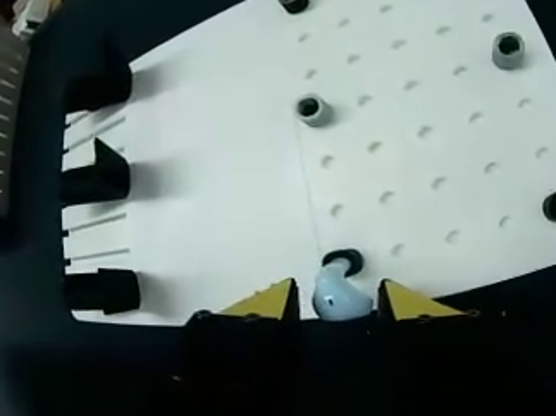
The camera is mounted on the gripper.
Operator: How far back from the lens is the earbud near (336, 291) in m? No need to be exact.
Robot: 0.10 m
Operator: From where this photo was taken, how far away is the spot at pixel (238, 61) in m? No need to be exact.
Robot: 0.17 m
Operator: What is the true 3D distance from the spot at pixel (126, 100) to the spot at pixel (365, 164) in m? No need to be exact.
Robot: 0.16 m
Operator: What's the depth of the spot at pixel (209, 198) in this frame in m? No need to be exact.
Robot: 0.17 m
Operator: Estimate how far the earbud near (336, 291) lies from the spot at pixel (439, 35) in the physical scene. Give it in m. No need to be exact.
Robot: 0.11 m
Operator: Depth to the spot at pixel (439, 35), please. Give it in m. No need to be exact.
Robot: 0.12 m
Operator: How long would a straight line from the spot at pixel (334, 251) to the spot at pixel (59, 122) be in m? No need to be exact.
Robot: 0.27 m
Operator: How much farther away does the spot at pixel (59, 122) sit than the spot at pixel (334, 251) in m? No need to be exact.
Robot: 0.14 m
